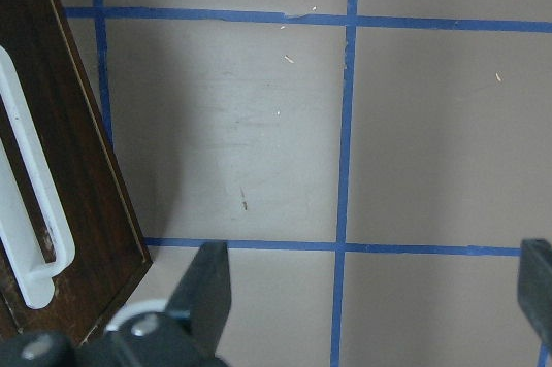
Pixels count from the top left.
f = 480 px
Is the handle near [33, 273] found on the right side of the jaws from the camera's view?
no
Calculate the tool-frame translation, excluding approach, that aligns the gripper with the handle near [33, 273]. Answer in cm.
left 22.1 centimeters, down 8.8 centimeters
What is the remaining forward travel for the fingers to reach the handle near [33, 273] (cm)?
14.6 centimeters
